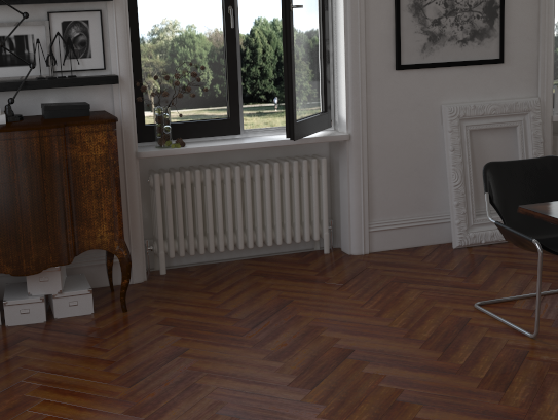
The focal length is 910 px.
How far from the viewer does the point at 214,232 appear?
21.8 ft

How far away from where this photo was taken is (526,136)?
23.0 ft

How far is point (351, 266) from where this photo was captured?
6480 mm

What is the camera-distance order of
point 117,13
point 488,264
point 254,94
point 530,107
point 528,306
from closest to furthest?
point 528,306 < point 117,13 < point 488,264 < point 530,107 < point 254,94

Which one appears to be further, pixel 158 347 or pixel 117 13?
pixel 117 13

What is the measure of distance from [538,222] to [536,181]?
249 millimetres

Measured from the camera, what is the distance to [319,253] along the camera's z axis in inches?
269

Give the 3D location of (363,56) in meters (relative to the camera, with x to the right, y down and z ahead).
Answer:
(0.60, -1.09, 6.49)

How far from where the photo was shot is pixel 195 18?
635 centimetres

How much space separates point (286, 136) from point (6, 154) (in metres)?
1.89

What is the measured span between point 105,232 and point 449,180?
2.69 meters

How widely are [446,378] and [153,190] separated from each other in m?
2.72

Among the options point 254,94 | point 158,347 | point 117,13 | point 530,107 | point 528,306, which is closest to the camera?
point 158,347

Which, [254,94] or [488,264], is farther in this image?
[254,94]

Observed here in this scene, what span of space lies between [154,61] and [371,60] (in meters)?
1.55

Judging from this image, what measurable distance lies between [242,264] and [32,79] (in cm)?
200

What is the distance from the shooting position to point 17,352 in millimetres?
5010

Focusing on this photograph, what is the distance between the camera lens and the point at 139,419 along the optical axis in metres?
4.12

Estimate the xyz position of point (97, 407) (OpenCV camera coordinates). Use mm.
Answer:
(-855, 924, 4267)

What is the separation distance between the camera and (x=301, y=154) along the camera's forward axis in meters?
6.91

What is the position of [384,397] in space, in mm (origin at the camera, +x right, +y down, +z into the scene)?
(491, 872, 4275)

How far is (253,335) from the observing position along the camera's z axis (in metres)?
5.16

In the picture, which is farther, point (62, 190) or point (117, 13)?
point (117, 13)
